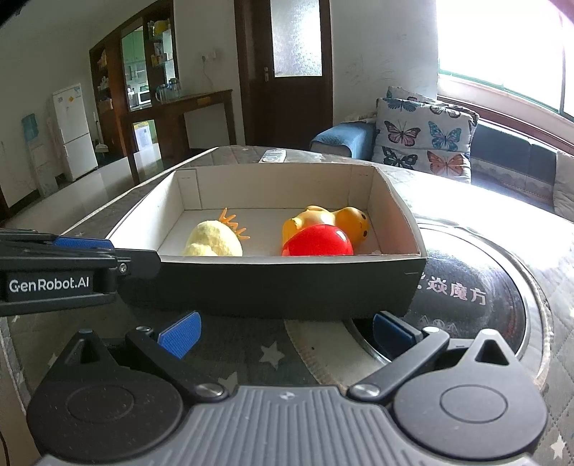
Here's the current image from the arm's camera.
Out of the spot at x=404, y=155 and the round black disc located at x=477, y=304, which is closer in?
the round black disc located at x=477, y=304

Out of the spot at x=177, y=59 and the red ball located at x=315, y=242, which is closer in?
the red ball located at x=315, y=242

Out of the spot at x=428, y=120 and the yellow plush chick located at x=215, y=243, which is closer in?
the yellow plush chick located at x=215, y=243

